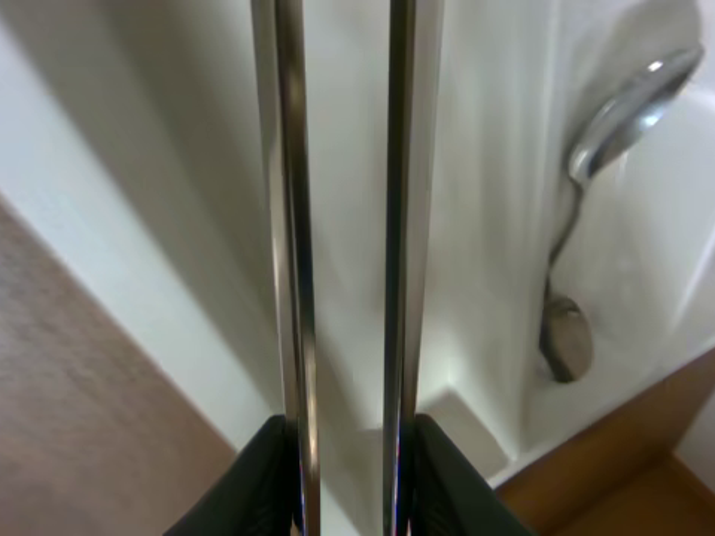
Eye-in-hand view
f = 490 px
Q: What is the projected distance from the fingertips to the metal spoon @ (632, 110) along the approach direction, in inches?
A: 4.8 inches ahead.
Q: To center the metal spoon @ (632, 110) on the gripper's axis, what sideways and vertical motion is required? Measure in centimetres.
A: Move the gripper 10.7 centimetres to the right and 4.6 centimetres up.
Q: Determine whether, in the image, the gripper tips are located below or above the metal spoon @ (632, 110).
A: In the image, the gripper tips are below the metal spoon @ (632, 110).
